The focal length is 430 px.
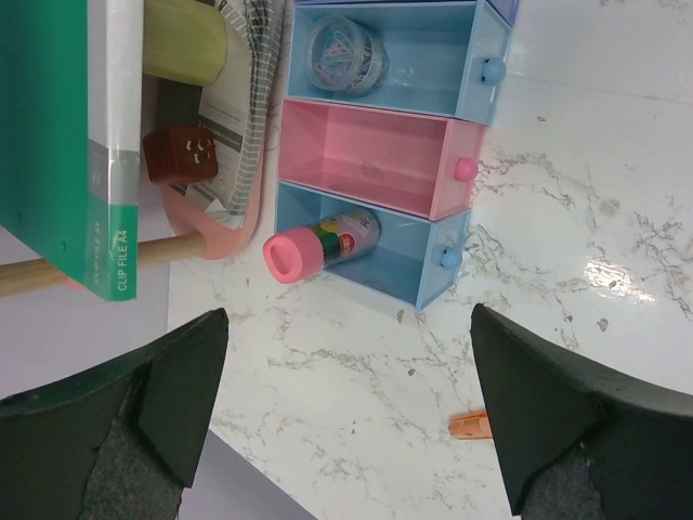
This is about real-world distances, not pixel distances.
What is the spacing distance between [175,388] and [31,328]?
559 mm

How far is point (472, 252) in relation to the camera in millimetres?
387

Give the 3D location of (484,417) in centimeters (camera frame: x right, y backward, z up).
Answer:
(12.5, -40.1, -14.8)

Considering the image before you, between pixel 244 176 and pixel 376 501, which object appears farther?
pixel 376 501

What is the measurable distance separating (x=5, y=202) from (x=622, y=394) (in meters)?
0.536

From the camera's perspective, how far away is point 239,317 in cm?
59.1

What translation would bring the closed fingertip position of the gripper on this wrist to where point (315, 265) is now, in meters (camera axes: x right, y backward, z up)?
(-0.029, -0.201, 0.015)

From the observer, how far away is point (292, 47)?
0.367 metres

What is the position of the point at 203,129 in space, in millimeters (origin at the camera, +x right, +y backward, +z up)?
(-169, -479, 150)

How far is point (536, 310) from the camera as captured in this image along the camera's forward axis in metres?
0.364

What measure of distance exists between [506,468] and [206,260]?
55.8cm

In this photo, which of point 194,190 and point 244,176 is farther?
point 194,190

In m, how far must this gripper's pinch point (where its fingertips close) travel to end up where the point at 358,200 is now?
0.219

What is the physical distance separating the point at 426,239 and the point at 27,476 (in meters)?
0.370

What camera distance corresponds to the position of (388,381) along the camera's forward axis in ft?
1.539

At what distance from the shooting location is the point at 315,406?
54.2 cm

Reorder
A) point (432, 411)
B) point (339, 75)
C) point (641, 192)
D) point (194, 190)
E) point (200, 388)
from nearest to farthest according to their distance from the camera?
1. point (200, 388)
2. point (641, 192)
3. point (339, 75)
4. point (432, 411)
5. point (194, 190)

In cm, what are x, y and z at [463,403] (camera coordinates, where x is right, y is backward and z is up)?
(11.1, -42.2, -14.1)

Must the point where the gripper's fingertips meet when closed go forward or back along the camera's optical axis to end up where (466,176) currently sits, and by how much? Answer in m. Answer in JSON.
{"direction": "forward", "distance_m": 0.185}

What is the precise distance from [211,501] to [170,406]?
65.5 cm

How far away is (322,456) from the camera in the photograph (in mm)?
554

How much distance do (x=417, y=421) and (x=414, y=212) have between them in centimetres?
24.7

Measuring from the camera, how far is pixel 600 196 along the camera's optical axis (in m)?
0.321

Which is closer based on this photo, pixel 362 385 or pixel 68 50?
pixel 68 50

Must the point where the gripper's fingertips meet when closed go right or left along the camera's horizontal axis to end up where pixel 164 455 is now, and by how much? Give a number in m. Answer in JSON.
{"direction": "left", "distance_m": 0.043}

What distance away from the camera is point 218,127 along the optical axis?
0.483 meters

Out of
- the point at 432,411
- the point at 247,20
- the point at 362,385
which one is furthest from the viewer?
the point at 362,385
